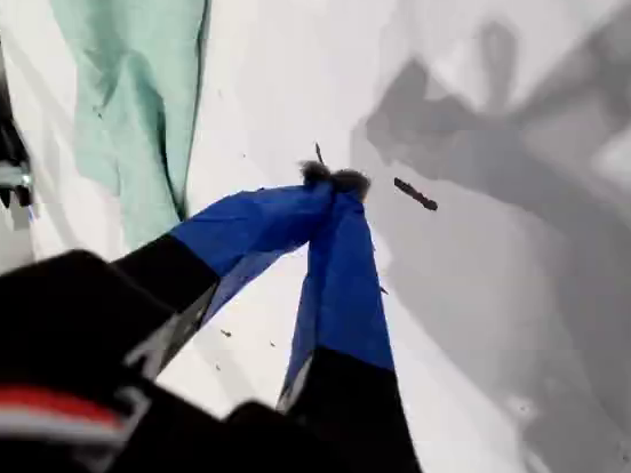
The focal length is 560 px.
- Give an estimate of the distance between the point at column 576, row 14 and the point at column 240, row 49. I need it in cm. Roughly is fine.
- Approx. 13 cm.
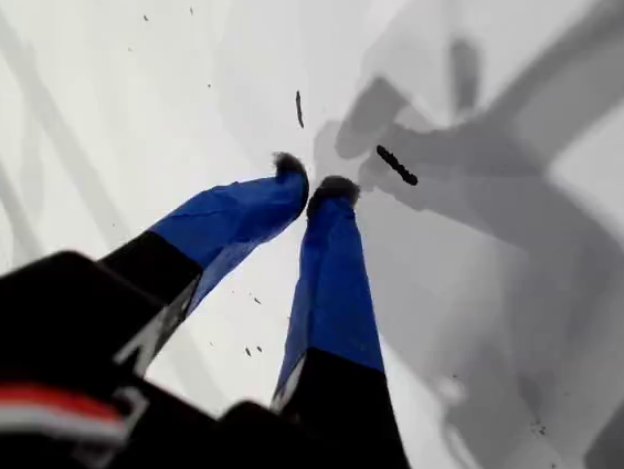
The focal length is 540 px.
- Give an estimate of the distance between the point at column 286, row 66 and the point at column 549, row 120. I need it in cm. Roughly is fine.
- Approx. 9 cm.
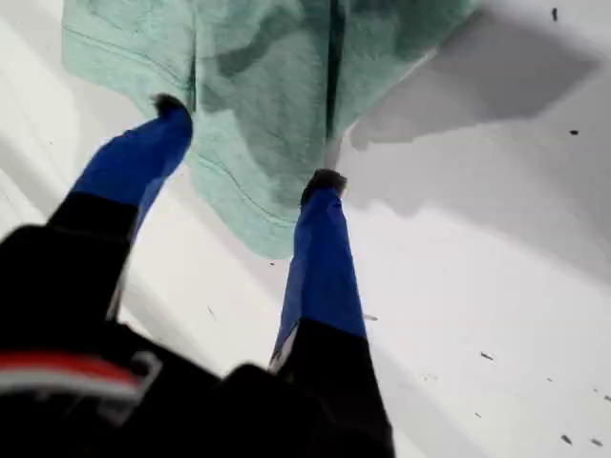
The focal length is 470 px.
- Give an estimate of the distance between the point at column 542, row 156 and the point at column 404, row 393. I need it in cm. Roughly is fine.
- Approx. 14 cm.
